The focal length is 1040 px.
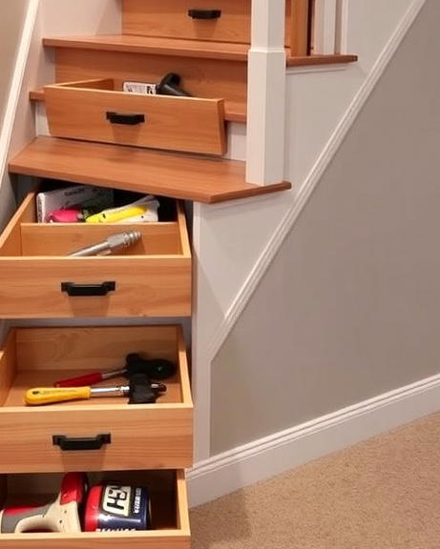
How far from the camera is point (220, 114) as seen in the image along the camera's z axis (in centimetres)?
249

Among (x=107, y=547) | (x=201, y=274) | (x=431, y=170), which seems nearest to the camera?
(x=107, y=547)

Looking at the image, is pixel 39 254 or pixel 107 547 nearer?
pixel 107 547

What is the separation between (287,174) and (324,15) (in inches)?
15.8

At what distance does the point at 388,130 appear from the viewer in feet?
8.89

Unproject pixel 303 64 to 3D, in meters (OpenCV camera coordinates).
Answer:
(0.20, -0.50, 2.42)

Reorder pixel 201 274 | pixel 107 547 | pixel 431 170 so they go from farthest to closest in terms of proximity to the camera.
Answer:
pixel 431 170, pixel 201 274, pixel 107 547

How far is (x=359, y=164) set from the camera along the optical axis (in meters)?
2.65

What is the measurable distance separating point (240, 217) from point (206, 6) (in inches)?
38.7

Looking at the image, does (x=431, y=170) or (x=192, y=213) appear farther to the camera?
(x=431, y=170)

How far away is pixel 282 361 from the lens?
259 cm

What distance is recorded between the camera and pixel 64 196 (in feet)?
8.60

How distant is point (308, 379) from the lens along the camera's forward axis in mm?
2669

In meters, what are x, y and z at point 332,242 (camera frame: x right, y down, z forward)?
(0.29, -0.08, 2.64)

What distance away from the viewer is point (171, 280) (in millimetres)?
2196

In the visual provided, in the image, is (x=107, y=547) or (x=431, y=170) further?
(x=431, y=170)

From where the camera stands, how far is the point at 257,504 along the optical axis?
2486mm

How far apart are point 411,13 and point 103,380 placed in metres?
1.23

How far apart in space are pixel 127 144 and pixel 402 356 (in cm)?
97

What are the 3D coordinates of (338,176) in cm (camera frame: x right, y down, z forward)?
(30, -25, 260)

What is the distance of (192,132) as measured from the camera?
2560 millimetres

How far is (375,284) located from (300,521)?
70cm

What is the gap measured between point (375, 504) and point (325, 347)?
1.38ft
